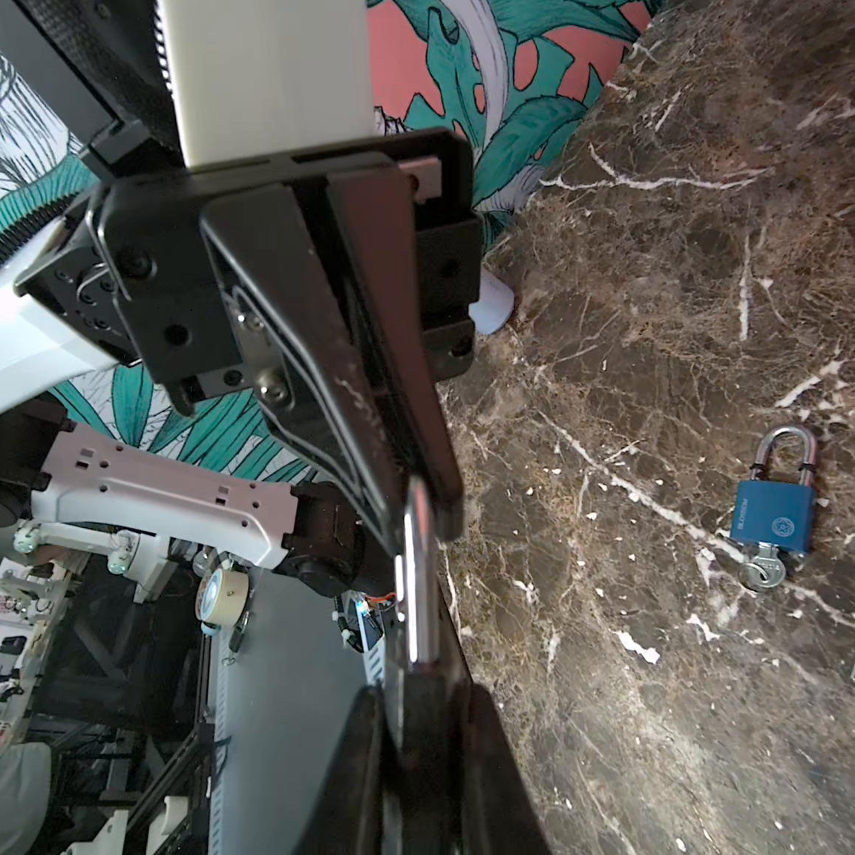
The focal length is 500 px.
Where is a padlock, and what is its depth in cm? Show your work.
Location: (773, 510)
Edge pixels: (764, 589), (782, 425)
Size in pixels = √((782 - 764)² + (589 - 425)²) = 165 px
Actual size ≈ 9.3 cm
Depth = focal length × actual size / size in pixels = 500 × 9.3 / 165 = 28.2 cm
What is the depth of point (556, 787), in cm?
33.6
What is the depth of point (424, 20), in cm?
55.5
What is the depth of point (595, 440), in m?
0.415
